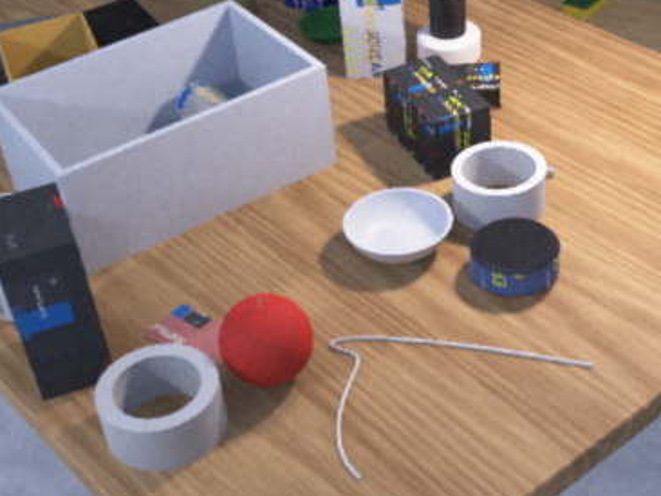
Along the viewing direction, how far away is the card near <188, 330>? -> 1.15 m
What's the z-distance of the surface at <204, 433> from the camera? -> 1.01 m
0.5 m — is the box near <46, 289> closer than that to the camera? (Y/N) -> N
